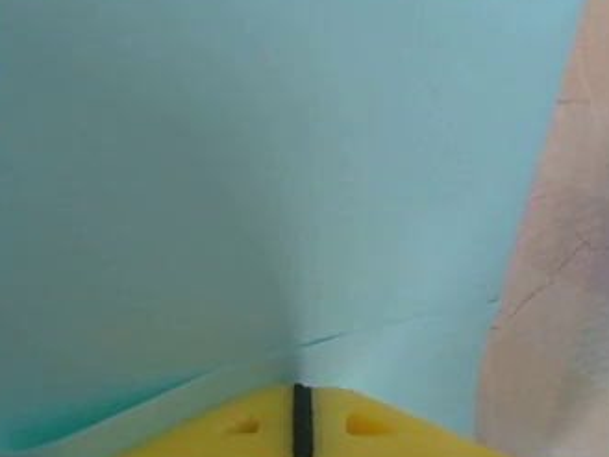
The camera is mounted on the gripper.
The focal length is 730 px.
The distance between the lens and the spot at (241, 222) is 7.8 centimeters.
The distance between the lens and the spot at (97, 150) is 6.2 centimeters.
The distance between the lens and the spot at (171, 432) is 8.0 centimeters.
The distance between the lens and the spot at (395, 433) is 7.8 centimeters.
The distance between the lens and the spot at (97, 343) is 7.0 centimeters.
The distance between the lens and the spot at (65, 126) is 5.9 centimeters.
